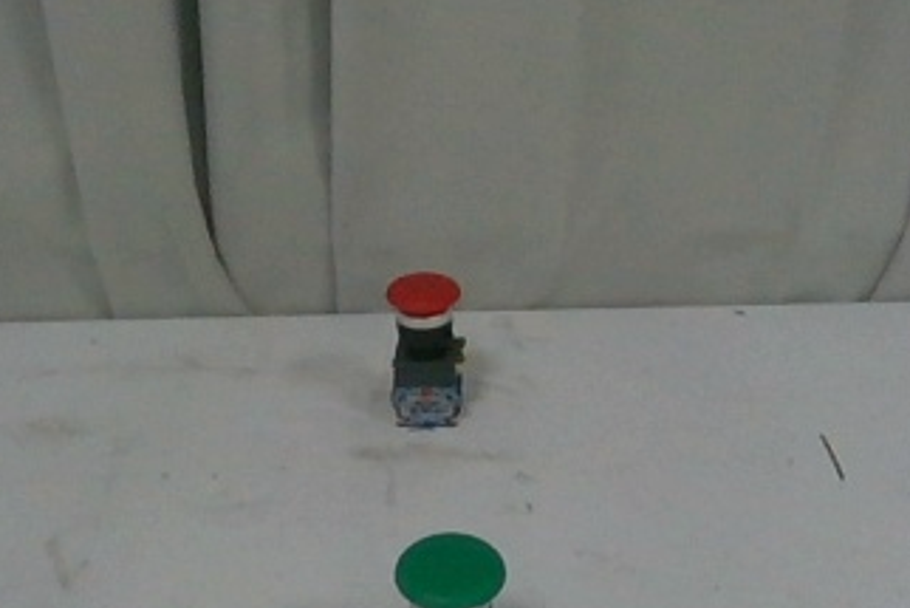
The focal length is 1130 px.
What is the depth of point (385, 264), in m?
0.680
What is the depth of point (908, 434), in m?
0.580
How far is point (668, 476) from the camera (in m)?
0.554
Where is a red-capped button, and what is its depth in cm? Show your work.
Position in the image: (422, 292)
Edges: (388, 295), (459, 295)
Size in pixels = 459 - 388 = 71 px
Physical size: about 3.6 cm
Depth = focal length * physical size / size in pixels = 1130 * 3.6 / 71 = 57.3 cm
